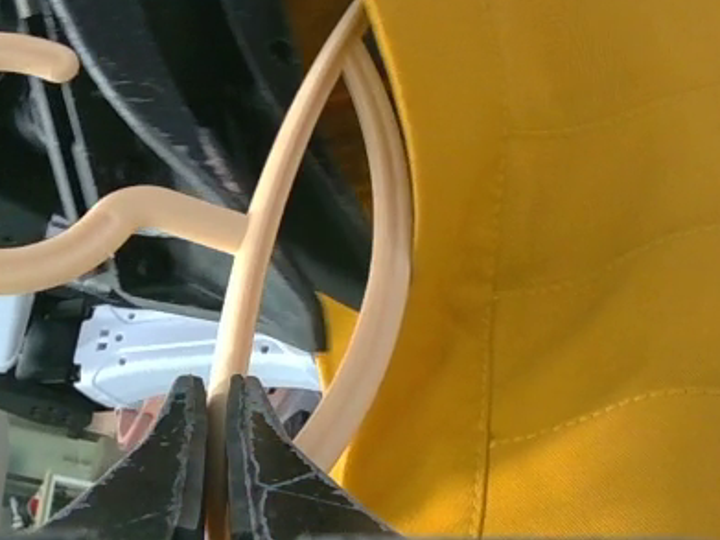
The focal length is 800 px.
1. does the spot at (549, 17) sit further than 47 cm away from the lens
no
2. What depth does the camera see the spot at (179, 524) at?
It's about 7.6 cm away.
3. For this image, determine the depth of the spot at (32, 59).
Somewhere near 19.0 cm.
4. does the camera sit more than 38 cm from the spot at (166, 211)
no
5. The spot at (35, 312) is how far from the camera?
Maybe 54.9 cm.
